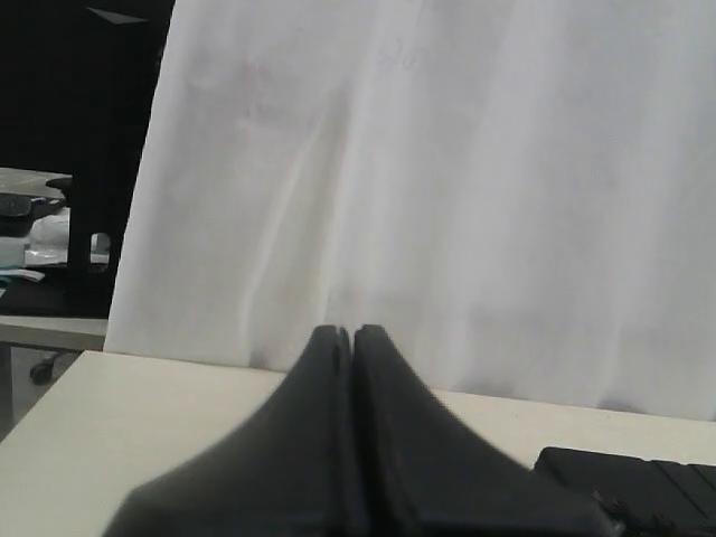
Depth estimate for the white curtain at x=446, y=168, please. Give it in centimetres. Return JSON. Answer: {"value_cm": 68.8}
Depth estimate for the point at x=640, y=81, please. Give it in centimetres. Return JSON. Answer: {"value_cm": 69.3}
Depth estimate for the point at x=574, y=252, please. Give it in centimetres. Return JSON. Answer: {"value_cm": 73.2}
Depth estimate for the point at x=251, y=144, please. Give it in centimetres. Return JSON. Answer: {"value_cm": 64.1}
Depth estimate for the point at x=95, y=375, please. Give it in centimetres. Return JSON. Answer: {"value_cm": 62.8}
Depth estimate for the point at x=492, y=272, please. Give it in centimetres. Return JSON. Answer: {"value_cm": 72.6}
